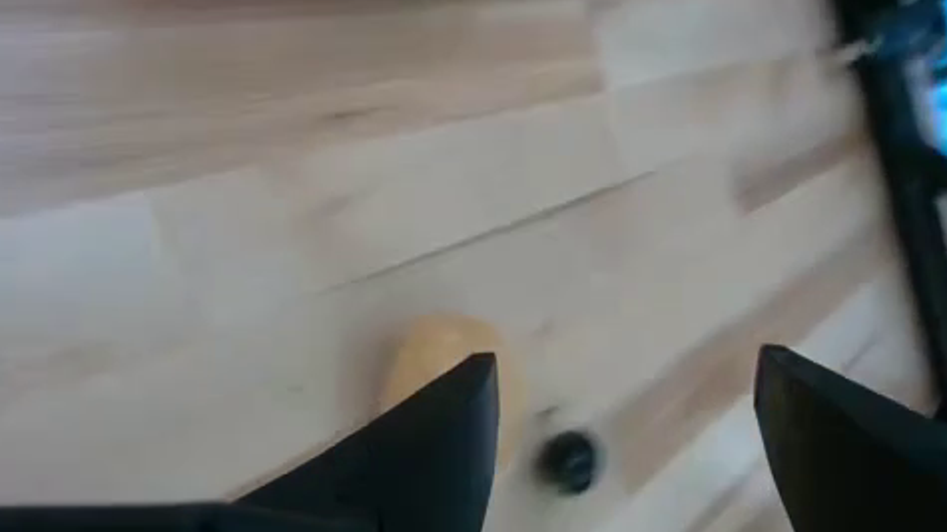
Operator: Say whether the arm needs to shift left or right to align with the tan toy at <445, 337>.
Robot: Left
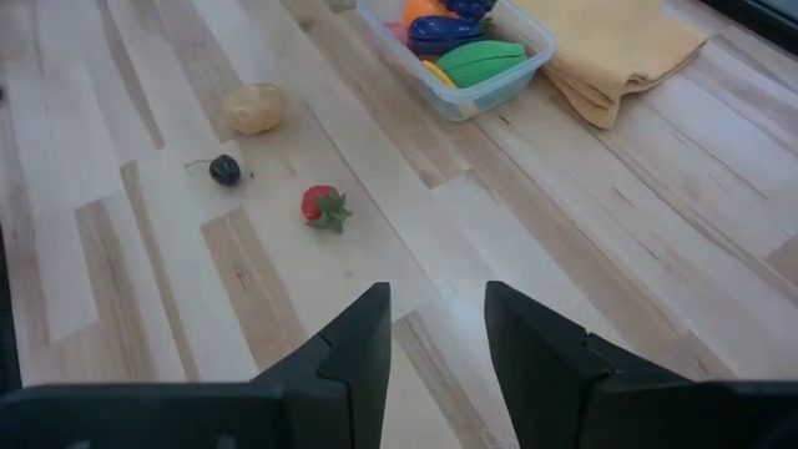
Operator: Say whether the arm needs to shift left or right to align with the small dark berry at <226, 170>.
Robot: Left
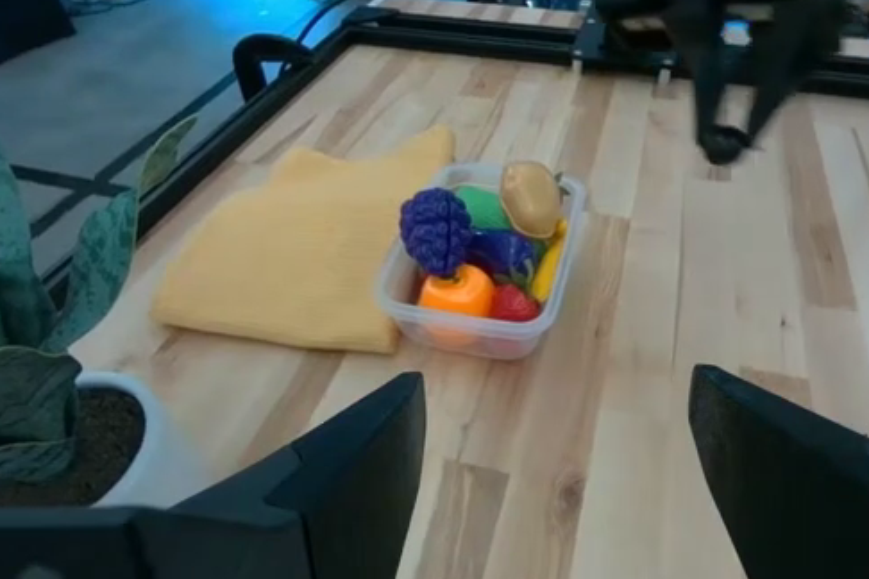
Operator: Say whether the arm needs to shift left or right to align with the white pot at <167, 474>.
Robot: Left
